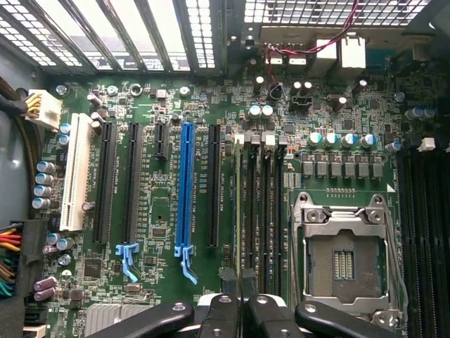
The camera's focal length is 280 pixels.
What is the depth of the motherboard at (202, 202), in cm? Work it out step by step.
Real size ≈ 27.0 cm
Endpoints: (35, 203), (398, 202)
Size in the image = √((398 - 35)² + (203 - 202)²) = 363 px
Distance from the camera = focal length · real size / size in the image = 280 · 27.0 / 363 = 20.8 cm
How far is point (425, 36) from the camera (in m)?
0.196
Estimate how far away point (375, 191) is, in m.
0.208
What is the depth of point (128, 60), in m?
0.207
